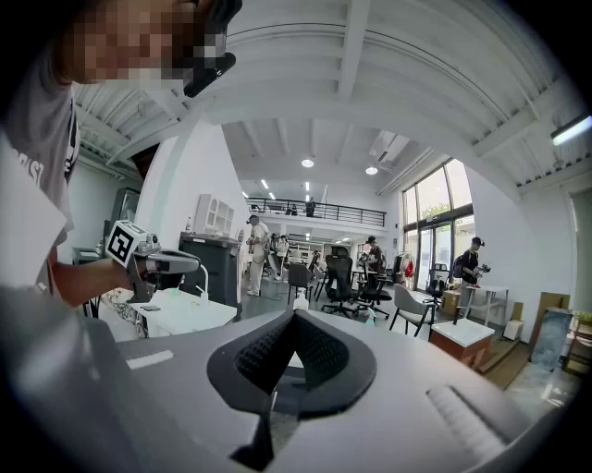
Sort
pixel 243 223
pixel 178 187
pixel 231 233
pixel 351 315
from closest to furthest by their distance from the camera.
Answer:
pixel 178 187, pixel 351 315, pixel 231 233, pixel 243 223

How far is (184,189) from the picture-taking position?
3.701 ft

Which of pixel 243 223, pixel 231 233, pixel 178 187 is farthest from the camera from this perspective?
pixel 243 223

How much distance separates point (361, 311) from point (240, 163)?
25.368 ft

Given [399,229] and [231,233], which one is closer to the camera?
[231,233]

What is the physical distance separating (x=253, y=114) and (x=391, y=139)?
16.404 feet

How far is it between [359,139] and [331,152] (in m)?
1.52

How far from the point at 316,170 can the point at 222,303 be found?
687.5 cm

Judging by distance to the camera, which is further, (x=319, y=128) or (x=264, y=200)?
(x=264, y=200)

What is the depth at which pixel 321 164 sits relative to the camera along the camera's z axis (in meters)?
6.47

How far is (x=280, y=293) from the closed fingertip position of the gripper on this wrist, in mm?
3344

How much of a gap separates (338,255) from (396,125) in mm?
1826

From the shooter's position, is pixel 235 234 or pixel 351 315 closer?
pixel 351 315

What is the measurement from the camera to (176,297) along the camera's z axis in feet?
3.16

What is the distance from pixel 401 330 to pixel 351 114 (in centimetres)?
294.7

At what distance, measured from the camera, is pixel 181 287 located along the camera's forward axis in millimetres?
1148

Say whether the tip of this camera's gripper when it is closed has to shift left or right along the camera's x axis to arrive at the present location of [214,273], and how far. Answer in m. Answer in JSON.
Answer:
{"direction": "left", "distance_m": 0.807}

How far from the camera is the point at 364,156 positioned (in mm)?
5404

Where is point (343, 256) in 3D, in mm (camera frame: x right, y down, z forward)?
(716, 252, 2021)

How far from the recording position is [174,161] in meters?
0.96

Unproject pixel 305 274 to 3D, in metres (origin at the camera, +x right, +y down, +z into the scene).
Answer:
(0.171, 0.616, 2.386)

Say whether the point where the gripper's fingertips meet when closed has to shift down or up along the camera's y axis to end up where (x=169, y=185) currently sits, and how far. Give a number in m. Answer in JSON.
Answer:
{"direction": "up", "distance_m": 0.539}

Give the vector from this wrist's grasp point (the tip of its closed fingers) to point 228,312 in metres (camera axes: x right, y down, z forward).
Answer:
(-0.526, 0.522, 0.853)

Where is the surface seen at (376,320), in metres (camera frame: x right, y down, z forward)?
(1.391, 1.384, 2.003)

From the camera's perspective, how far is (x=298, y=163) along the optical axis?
6376 mm

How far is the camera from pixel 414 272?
13.848 ft

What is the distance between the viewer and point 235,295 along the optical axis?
1.53 meters
